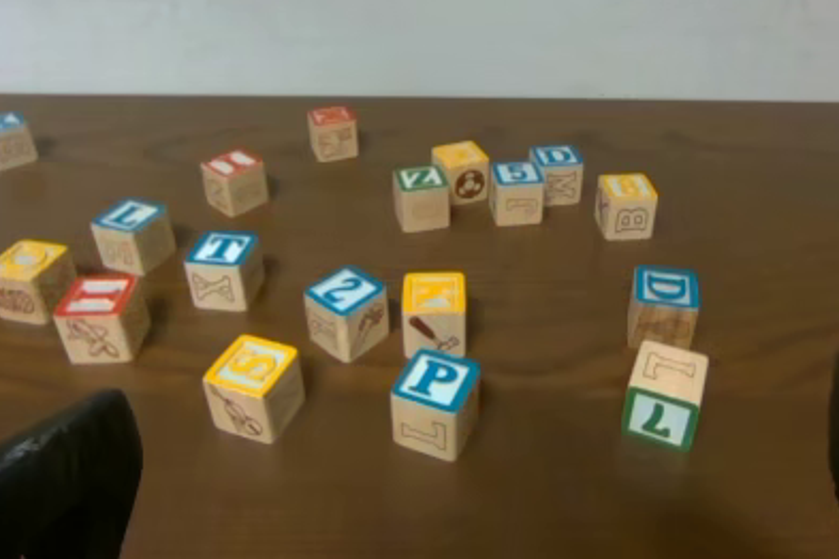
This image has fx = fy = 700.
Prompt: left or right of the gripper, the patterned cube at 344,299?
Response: left

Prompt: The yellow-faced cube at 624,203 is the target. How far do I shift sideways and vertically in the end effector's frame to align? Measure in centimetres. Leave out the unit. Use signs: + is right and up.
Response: [8.8, -10.7]

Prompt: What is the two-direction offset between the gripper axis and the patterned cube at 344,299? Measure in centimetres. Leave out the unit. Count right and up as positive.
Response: [-6.5, -11.1]

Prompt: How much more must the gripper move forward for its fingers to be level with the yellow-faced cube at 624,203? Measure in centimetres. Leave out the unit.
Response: 31.7

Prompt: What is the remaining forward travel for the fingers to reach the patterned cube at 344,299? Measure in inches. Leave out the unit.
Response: 8.4

